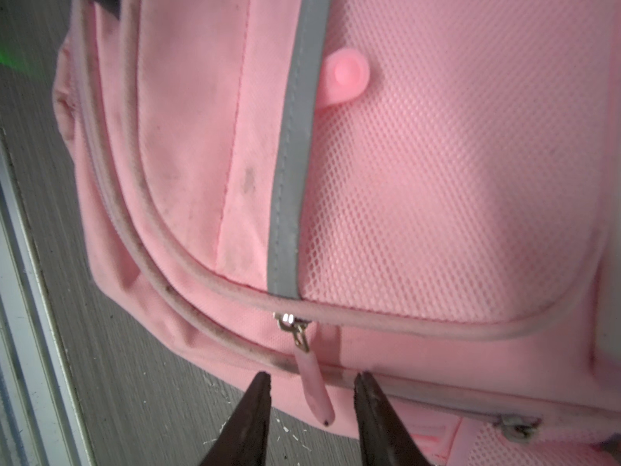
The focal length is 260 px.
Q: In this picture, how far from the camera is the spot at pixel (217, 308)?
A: Somewhere near 96 millimetres.
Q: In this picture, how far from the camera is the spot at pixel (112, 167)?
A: Somewhere near 90 millimetres.
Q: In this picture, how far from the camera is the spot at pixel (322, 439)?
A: Somewhere near 193 millimetres.
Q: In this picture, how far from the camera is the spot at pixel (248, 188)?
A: Somewhere near 83 millimetres.
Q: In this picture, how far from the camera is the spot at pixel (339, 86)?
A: Somewhere near 74 millimetres.
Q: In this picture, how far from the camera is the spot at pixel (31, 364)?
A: Somewhere near 229 millimetres.
